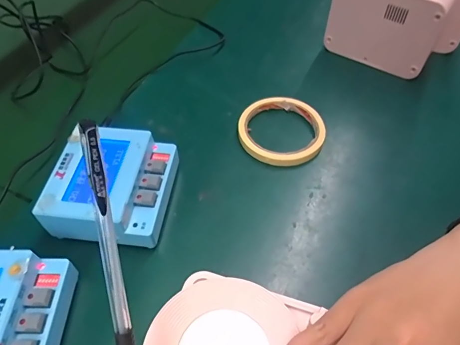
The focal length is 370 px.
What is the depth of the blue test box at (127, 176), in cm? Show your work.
Edge pixels: (43, 189), (172, 189)
True size ≈ 11.9 cm
Size in pixels = 172 − 43 = 129 px
Distance from the camera = focal length × true size ÷ size in pixels = 370 × 11.9 ÷ 129 = 34.1 cm
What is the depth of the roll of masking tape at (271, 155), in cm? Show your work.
Edge pixels: (238, 131), (326, 131)
True size ≈ 9.7 cm
Size in pixels = 326 − 238 = 88 px
Distance from the camera = focal length × true size ÷ size in pixels = 370 × 9.7 ÷ 88 = 40.8 cm
